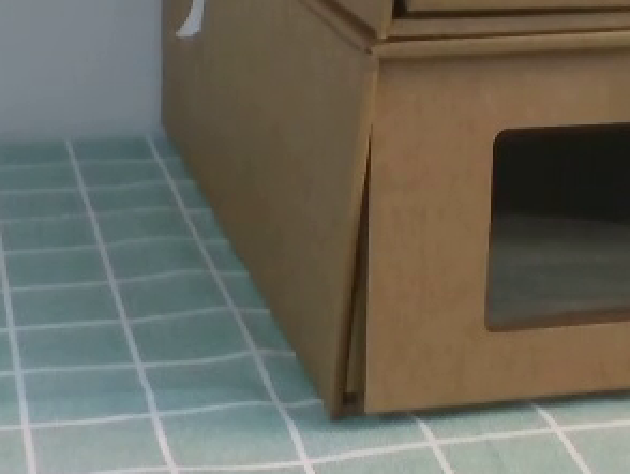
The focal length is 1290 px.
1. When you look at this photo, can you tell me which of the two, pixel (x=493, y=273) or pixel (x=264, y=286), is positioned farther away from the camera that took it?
Pixel (x=264, y=286)
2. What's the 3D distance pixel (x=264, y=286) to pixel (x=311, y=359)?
~6.7cm
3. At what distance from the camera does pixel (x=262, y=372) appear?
~49.8cm
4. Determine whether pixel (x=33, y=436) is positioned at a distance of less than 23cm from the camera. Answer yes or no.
No
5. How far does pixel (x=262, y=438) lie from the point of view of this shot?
~45.5cm
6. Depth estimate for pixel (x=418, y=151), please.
~43.9cm
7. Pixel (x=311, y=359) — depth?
~49.0cm
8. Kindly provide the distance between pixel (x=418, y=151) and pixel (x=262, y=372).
~11.4cm
